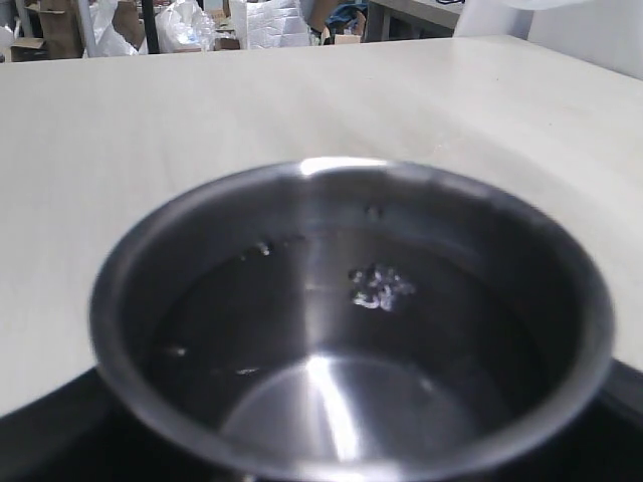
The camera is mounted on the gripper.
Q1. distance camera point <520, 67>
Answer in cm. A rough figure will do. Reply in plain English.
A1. It's roughly 52 cm from the lens.

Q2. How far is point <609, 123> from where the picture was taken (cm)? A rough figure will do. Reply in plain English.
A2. Estimated at 39 cm.

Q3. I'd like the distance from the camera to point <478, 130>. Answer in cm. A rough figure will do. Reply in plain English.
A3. I'd say 37 cm.

